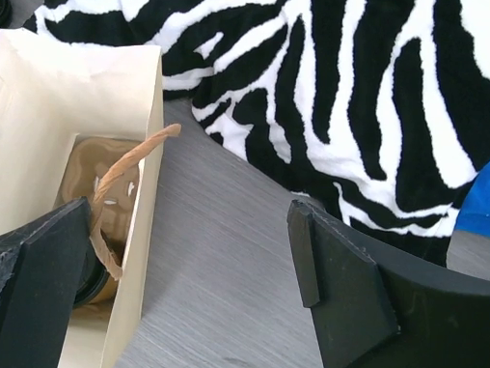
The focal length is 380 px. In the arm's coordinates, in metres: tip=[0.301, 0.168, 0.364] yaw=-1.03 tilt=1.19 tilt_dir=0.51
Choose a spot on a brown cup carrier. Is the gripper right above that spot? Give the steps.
Brown cup carrier: at (95, 162)
Spot straight below the gripper: (172, 264)
Gap right in the image ≈ -0.099 m
Gap up in the image ≈ 0.119 m
Image right, in the arm's axes = (cos(yaw), sin(yaw)) = (cos(-1.03), sin(-1.03)) = (0.515, -0.857)
Image up, in the arm's axes = (-sin(yaw), cos(yaw)) = (0.857, 0.515)
Move = gap right * image right + gap up * image up = -0.099 * (0.515, -0.857) + 0.119 * (0.857, 0.515) = (0.051, 0.146) m
New position = tip + move = (0.301, 0.168) + (0.051, 0.146) = (0.352, 0.314) m
Length of the move = sqrt(0.051^2 + 0.146^2) = 0.155 m
Lined up (within 0.02 m)? 0.155 >= 0.02, so no
